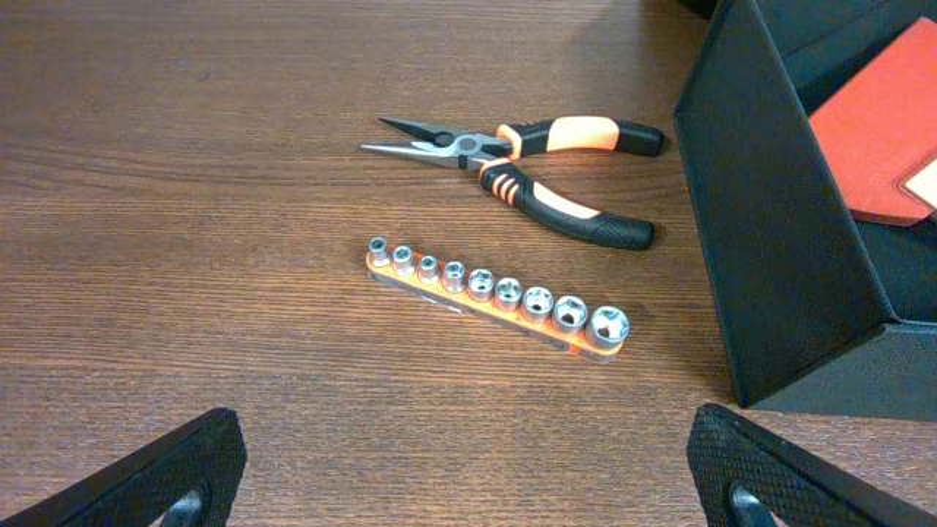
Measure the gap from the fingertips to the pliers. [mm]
~194 mm
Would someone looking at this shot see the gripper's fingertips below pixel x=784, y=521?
no
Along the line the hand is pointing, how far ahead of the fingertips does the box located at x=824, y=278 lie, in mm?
~54 mm
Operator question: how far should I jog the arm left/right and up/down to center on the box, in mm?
right by 107 mm; up by 6 mm
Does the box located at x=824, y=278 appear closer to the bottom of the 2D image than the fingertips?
no
